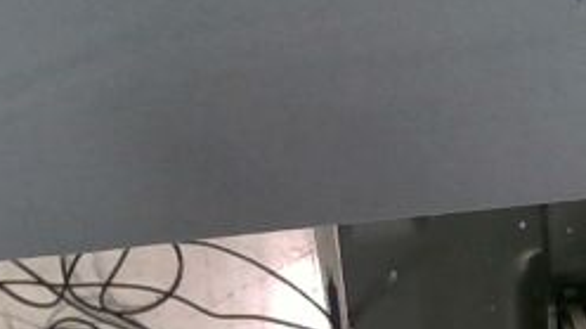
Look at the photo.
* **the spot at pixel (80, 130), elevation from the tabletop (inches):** 0.0
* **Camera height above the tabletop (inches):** 11.0
